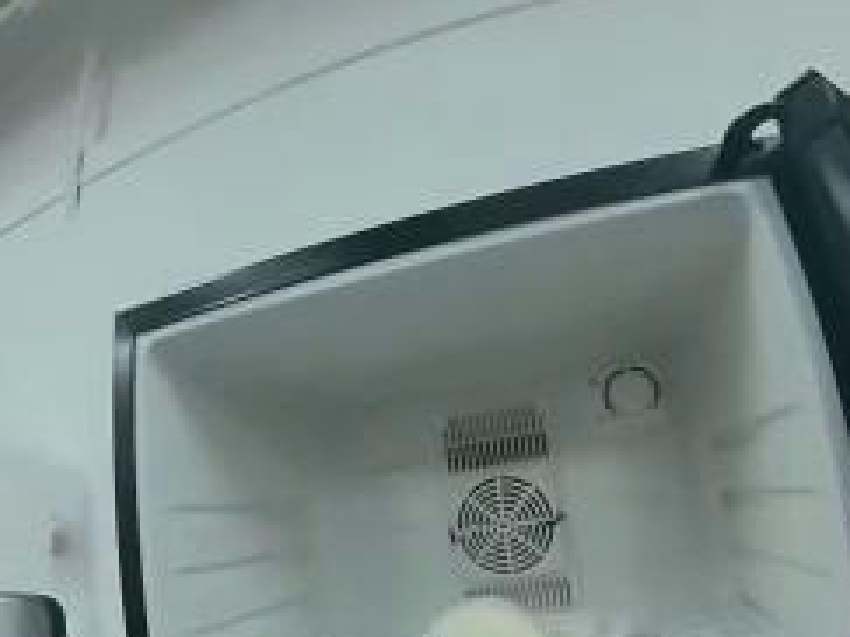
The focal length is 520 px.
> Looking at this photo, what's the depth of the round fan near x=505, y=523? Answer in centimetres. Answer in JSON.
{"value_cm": 41.7}
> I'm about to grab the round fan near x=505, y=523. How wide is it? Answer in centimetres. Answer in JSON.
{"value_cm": 8.0}
